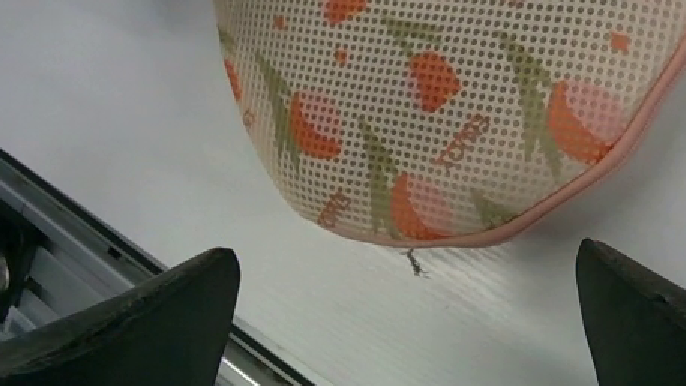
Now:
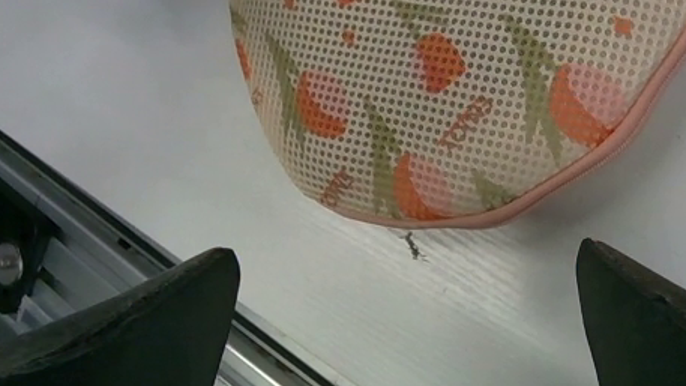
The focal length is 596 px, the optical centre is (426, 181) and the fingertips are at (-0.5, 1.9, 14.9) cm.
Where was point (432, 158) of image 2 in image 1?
[430, 178]
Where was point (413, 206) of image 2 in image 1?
[412, 226]
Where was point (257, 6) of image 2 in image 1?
[246, 26]
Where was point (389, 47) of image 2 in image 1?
[382, 66]
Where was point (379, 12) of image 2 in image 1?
[370, 30]
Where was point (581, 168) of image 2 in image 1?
[581, 185]
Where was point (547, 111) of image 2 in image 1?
[545, 129]
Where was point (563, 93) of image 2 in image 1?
[561, 110]
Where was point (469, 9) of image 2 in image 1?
[462, 26]
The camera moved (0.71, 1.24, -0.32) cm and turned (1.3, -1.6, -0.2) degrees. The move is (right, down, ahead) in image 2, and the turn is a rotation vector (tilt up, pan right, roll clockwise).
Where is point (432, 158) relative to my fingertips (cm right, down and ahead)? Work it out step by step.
Match in image 1: (430, 178)
Lens distortion: small
Corrected for the turn = (430, 178) rotated by (-1.3, 1.6, 0.2) degrees = (447, 192)
Parallax in y = 192 - 158 = 34 px
Pixels from centre = 192 - 181 = 11 px
Depth = (focal length × move down - pixels from centre × move ahead) / parallax = (596 × 1.24 - 11 × (-0.32)) / 34 = (739.04 - (-3.52)) / 34 = 742.56 / 34 = 21.8 cm
Right of the camera = (x - centre x) × depth / focal length = (432 - 426) × 21.8 / 596 = 0.2 cm
Down from the camera = (y - centre y) × depth / focal length = (158 - 181) × 21.8 / 596 = -0.8 cm
From the fingertips = (right, down, depth) - fingertips = (0.2, -0.8, 21.8) - (-0.5, 1.9, 14.9) = (0.7, -2.7, 6.9) cm
Would closing now pinch that exact spot? no
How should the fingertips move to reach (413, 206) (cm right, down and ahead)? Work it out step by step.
Match in image 1: (412, 226)
Lens distortion: small
Corrected for the turn = (412, 226) rotated by (-1.3, 1.6, 0.2) degrees = (428, 240)
Parallax in y = 240 - 206 = 34 px
Pixels from centre = 240 - 181 = 59 px
Depth = (focal length × move down - pixels from centre × move ahead) / parallax = (596 × 1.24 - 59 × (-0.32)) / 34 = (739.04 - (-18.88)) / 34 = 757.92 / 34 = 22.3 cm
Right of the camera = (x - centre x) × depth / focal length = (413 - 426) × 22.3 / 596 = -0.5 cm
Down from the camera = (y - centre y) × depth / focal length = (206 - 181) × 22.3 / 596 = 0.9 cm
From the fingertips = (right, down, depth) - fingertips = (-0.5, 0.9, 22.3) - (-0.5, 1.9, 14.9) = (0.0, -1.0, 7.4) cm
Would closing now pinch that exact spot? no
